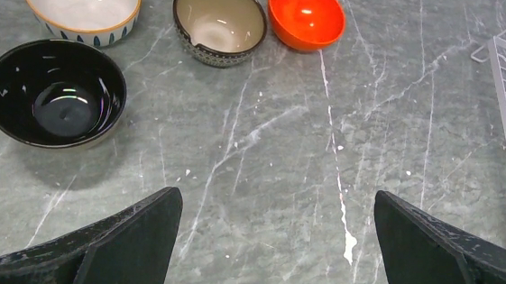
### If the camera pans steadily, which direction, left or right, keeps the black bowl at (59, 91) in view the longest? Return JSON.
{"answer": "left"}

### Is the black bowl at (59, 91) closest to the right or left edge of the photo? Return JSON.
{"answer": "left"}

